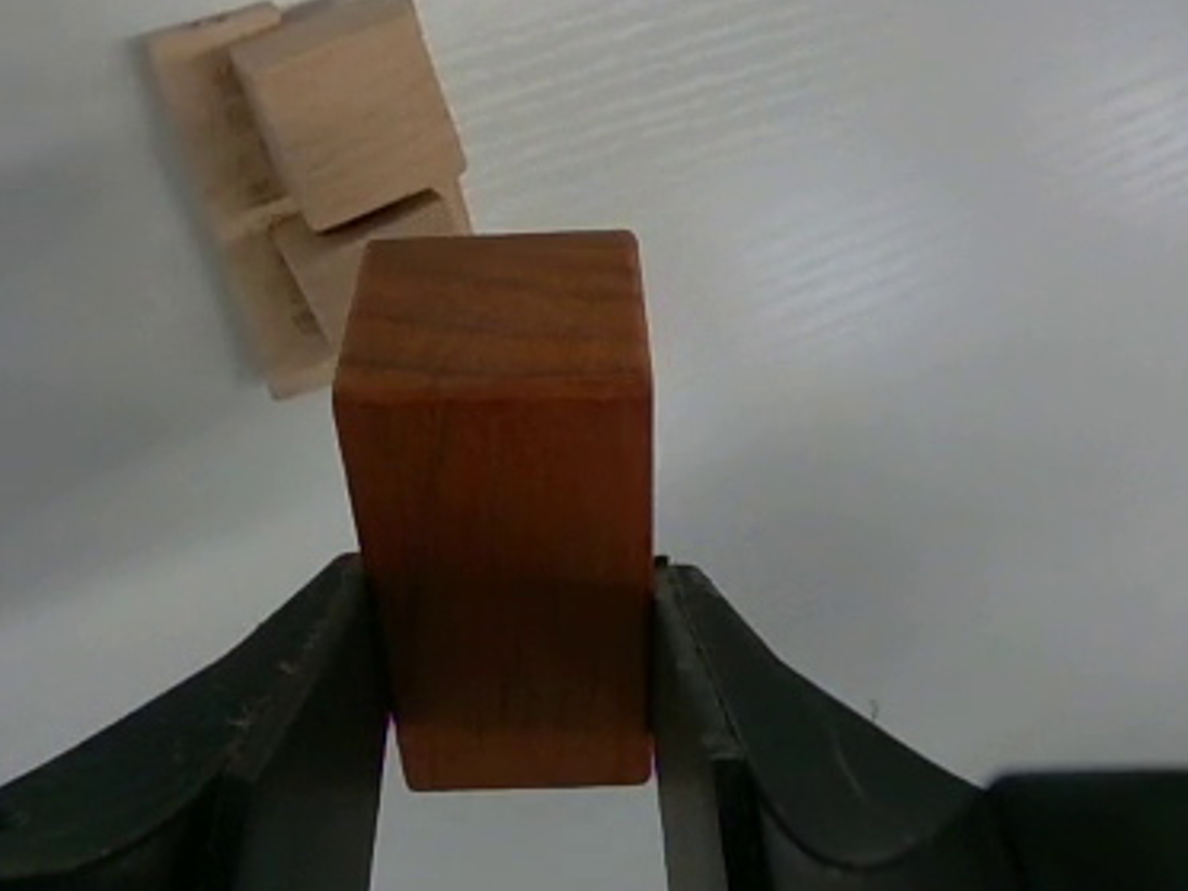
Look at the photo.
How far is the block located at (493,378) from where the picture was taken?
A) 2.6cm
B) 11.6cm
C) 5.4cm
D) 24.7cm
B
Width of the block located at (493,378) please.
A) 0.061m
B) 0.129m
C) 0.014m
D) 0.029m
D
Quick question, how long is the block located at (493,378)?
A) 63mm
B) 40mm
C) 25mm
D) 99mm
A
